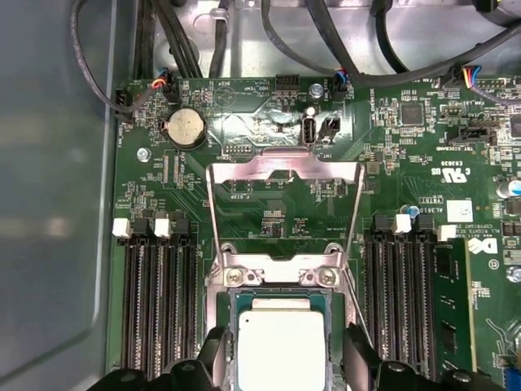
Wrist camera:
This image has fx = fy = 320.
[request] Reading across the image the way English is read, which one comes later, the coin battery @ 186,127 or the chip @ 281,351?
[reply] the chip
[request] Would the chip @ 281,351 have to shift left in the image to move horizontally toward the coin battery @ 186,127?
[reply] yes
